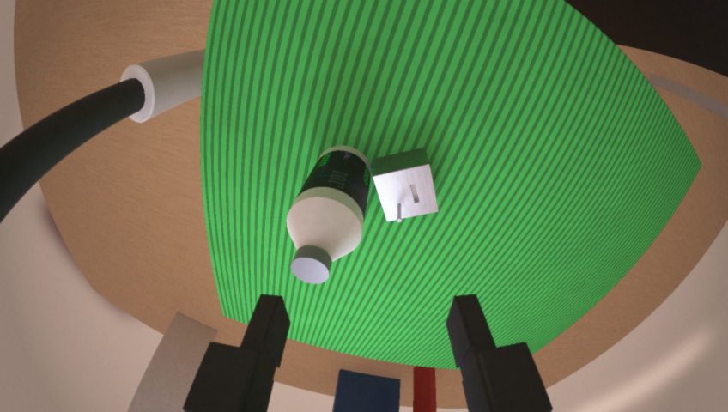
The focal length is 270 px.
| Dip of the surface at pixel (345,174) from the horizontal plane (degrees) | 90 |
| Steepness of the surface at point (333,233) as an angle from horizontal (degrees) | 56 |
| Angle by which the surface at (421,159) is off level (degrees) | 90 |
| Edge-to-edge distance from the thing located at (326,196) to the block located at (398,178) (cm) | 0.8 |
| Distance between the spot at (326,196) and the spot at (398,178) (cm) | 9.0 |
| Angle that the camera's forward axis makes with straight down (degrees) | 35 |
